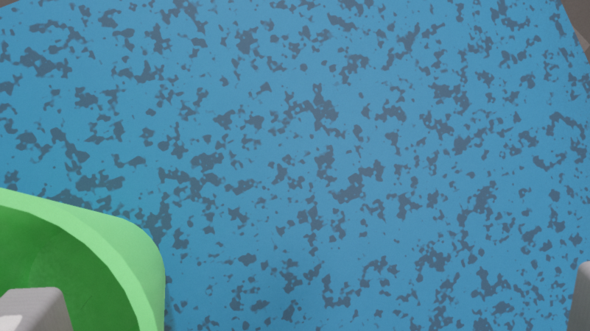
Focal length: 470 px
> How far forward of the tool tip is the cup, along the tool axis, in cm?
7.9 cm.
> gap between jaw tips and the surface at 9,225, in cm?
9.6 cm.
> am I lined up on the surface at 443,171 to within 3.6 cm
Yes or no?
No.
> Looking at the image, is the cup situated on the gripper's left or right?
Left.
